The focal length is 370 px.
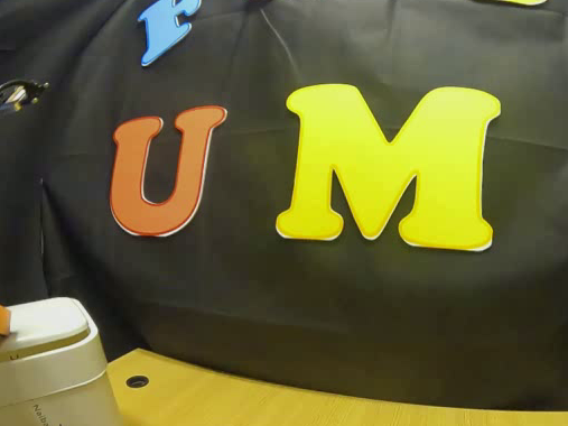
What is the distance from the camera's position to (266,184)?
26.61 inches

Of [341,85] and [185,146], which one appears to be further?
[185,146]

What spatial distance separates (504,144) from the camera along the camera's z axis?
506mm

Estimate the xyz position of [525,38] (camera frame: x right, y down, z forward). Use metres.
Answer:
(0.402, -0.416, 0.507)

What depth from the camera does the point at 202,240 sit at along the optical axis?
736 millimetres

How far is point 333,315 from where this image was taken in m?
0.62

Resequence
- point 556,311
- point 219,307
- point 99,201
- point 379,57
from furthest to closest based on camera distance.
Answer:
1. point 99,201
2. point 219,307
3. point 379,57
4. point 556,311

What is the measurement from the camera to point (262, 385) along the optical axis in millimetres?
674

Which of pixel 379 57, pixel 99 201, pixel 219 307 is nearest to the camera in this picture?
pixel 379 57

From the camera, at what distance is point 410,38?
0.60 meters

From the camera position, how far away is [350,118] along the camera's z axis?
615mm

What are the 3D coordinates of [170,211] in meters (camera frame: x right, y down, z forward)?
(-0.252, -0.015, 0.780)

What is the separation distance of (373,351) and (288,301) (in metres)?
0.19

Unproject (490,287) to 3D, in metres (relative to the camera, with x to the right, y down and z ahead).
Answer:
(0.331, 0.130, 0.504)

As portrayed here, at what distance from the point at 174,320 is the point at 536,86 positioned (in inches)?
35.86

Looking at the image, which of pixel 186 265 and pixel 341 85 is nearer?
pixel 341 85

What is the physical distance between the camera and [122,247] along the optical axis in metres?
0.85

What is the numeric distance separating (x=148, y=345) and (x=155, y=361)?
2.53 inches

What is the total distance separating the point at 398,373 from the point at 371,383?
0.207ft

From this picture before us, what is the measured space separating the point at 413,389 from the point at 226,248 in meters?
0.49

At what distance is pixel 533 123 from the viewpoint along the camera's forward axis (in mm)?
488

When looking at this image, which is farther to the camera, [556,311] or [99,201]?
[99,201]

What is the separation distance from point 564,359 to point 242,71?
928mm
